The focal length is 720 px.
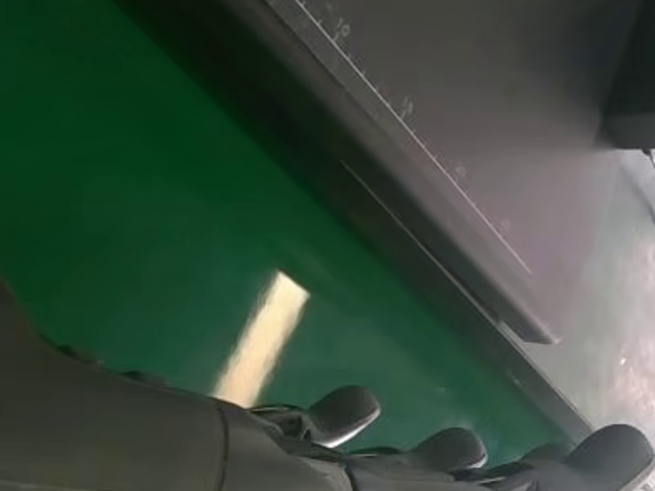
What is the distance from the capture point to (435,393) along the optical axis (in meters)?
0.493

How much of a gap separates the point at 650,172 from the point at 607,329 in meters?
0.156

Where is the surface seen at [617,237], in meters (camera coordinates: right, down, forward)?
(0.244, -0.007, 0.577)

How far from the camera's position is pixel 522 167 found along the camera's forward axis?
40.0cm

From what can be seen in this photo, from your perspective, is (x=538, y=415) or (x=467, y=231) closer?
(x=467, y=231)

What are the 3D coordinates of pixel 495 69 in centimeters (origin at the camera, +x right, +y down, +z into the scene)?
(9.0, -9.4, 37.7)

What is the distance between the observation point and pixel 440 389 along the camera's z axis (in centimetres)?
49.6

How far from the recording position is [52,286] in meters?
0.325

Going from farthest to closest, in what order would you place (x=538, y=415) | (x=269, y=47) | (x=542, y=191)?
(x=538, y=415) → (x=542, y=191) → (x=269, y=47)

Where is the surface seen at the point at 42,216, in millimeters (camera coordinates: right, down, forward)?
(-115, -12, 321)

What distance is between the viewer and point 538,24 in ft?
1.326

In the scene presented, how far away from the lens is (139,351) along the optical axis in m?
0.351

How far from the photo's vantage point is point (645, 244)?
618 mm

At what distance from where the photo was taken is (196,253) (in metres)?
0.369

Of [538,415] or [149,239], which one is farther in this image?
[538,415]

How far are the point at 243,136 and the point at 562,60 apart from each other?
19.7 centimetres

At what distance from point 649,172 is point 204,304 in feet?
1.422

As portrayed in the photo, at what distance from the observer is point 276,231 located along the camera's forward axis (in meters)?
0.401

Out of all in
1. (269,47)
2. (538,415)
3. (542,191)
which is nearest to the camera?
(269,47)

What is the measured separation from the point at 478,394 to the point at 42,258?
32.4 centimetres

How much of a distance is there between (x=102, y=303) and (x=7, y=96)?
0.093 m

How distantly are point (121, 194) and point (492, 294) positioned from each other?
8.15 inches
